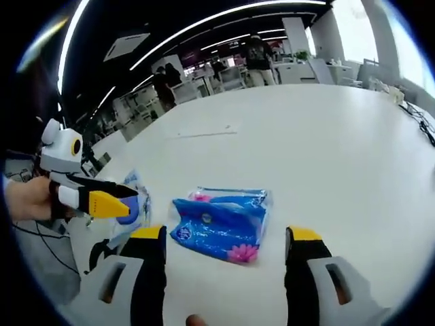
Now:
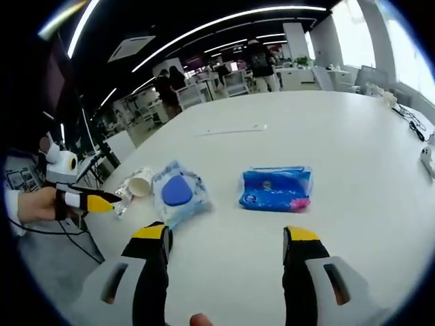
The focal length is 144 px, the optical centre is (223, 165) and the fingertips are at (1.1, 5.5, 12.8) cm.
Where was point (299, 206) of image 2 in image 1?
[241, 260]
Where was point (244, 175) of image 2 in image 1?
[175, 204]
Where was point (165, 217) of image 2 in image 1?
[112, 236]
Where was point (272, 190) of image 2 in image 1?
[213, 226]
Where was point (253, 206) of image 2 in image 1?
[186, 244]
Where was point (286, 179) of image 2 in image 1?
[231, 215]
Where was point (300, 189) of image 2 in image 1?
[250, 229]
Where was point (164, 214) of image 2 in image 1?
[112, 232]
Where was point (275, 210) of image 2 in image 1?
[212, 256]
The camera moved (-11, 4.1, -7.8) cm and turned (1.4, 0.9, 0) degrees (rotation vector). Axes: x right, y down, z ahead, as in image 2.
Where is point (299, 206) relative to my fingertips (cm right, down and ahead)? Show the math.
Same point in image 1: (241, 260)
Lens distortion: too large to triangulate
Estimated depth ≈ 21.5 cm
Right of the camera ≈ 12.9 cm
Down from the camera ≈ 7.0 cm
Offset = (right, down, depth) − fingertips = (12.9, 7.0, 21.5) − (1.1, 5.5, 12.8) = (11.8, 1.5, 8.7) cm
Would closing now pinch that exact spot? no
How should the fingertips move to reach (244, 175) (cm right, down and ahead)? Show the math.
Same point in image 1: (175, 204)
Lens distortion: small
Corrected for the turn = (175, 204) rotated by (-1.4, -0.9, 0) degrees = (172, 208)
Shift in x = 172 − 244 = -72 px
Pixels from centre = 172 − 223 = -51 px
Depth = (focal length × move right − pixels from centre × move ahead) / shift = (144 × (-11) − (-51) × (-7.8)) / (-72) = (-1584 − 397.8) / (-72) = -1981.8 / (-72) = 27.5 cm
Right of the camera = (x − centre x) × depth / focal length = (244 − 223) × 27.5 / 144 = 4.0 cm
Down from the camera = (y − centre y) × depth / focal length = (175 − 165) × 27.5 / 144 = 1.9 cm
Offset = (right, down, depth) − fingertips = (4.0, 1.9, 27.5) − (1.1, 5.5, 12.8) = (2.9, -3.6, 14.7) cm
Would closing now pinch that exact spot? no
